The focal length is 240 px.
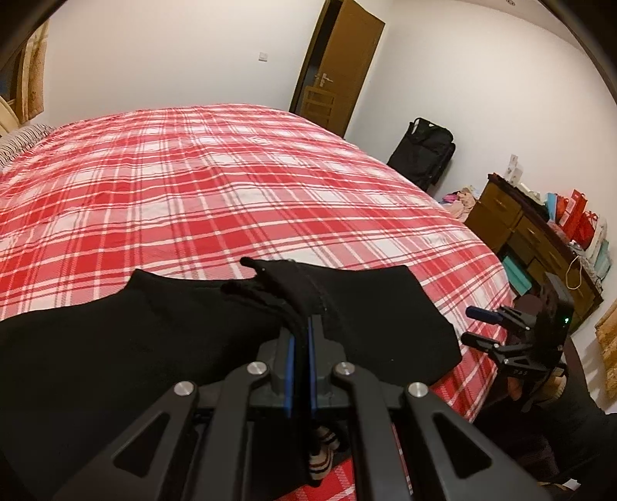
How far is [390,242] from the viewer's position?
1.282 feet

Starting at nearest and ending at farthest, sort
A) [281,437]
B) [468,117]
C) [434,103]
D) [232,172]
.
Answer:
[281,437], [232,172], [468,117], [434,103]

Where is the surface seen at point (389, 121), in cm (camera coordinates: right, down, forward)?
(98.8, -159.5, 217.6)

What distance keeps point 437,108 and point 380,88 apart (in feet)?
2.701

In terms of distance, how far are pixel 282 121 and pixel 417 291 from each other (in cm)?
97.5

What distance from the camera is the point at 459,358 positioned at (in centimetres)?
23.7

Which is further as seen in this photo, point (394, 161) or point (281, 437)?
point (394, 161)

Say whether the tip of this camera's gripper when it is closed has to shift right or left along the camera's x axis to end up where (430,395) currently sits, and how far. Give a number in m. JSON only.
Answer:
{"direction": "right", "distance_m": 0.042}

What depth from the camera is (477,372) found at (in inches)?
9.93

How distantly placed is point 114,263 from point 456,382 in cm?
44.9

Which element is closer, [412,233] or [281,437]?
[281,437]

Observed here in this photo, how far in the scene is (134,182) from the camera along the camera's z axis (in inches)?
13.47

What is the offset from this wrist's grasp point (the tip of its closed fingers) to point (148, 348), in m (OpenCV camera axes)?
(-0.123, 0.034, 0.022)

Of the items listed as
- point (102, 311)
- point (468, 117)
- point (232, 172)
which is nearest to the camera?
point (102, 311)

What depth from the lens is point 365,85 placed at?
226.2 cm

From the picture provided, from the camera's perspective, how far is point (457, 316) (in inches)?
11.99

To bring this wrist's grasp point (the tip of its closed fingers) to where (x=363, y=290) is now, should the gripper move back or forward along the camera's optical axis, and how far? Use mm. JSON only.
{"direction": "forward", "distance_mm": 133}

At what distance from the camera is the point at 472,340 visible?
0.215 metres

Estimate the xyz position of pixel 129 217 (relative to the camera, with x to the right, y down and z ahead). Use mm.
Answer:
(-253, -68, 276)

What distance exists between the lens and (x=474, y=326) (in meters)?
0.304

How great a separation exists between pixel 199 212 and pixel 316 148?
0.538 m

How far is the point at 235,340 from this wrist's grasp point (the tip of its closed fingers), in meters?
0.083

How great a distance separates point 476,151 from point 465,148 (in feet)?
0.401

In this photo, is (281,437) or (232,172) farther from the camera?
(232,172)

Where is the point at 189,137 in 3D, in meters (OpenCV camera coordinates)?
(-0.321, -0.359, 0.552)

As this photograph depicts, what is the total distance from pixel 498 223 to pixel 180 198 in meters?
1.657

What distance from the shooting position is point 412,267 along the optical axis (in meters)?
0.356
